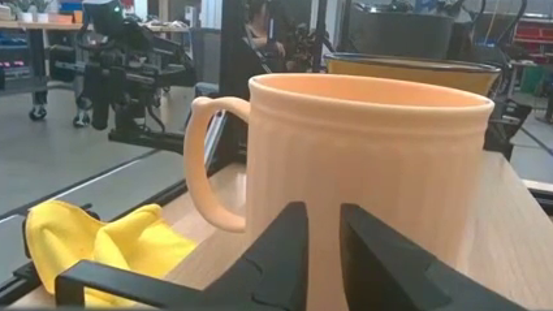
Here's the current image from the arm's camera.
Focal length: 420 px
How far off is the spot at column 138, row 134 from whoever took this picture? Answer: 90.4 centimetres
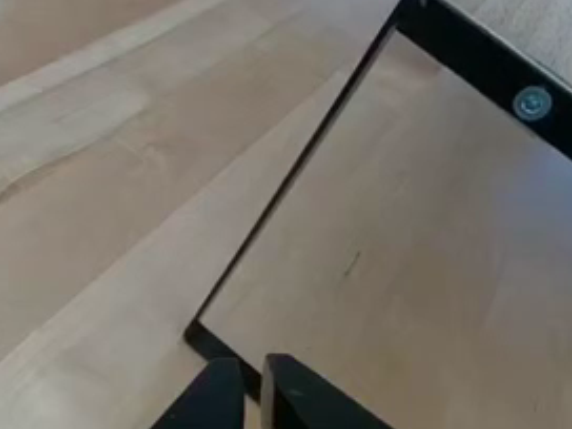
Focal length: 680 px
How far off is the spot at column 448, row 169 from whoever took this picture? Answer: 41.3 centimetres
